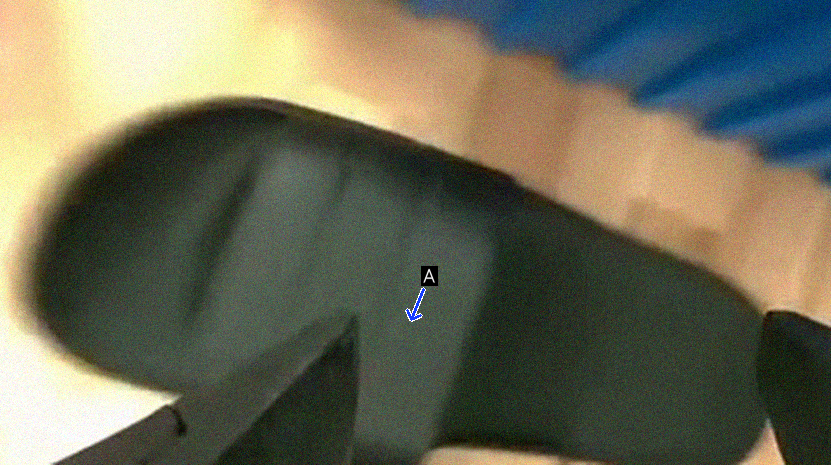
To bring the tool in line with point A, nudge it left.
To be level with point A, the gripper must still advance 3.8 inches.
